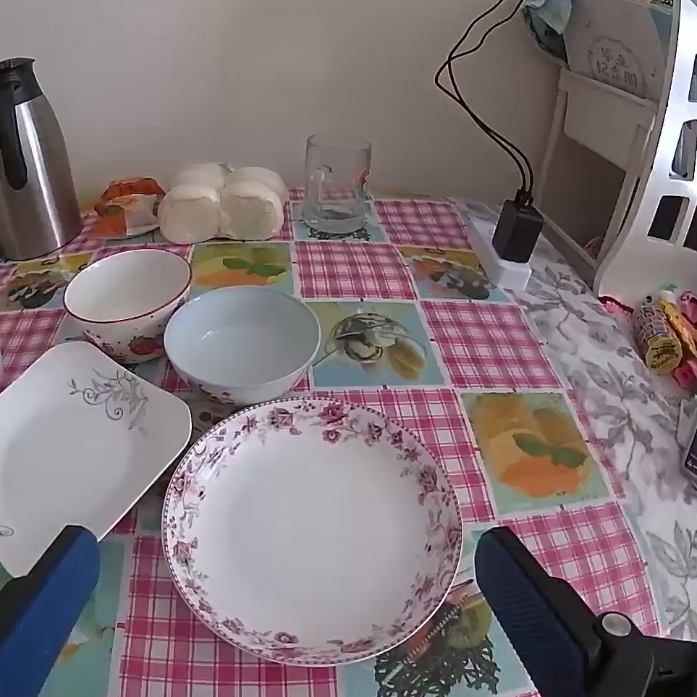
Which way should the camera pan to push the square white plate at (x=79, y=436) out of the frame as quickly as possible: left or right?
A: right
B: left

A

If each half of the frame held a separate inventory, which half's inventory, right or left, would be missing the square white plate at (x=79, y=436)?
A: right
B: left

A

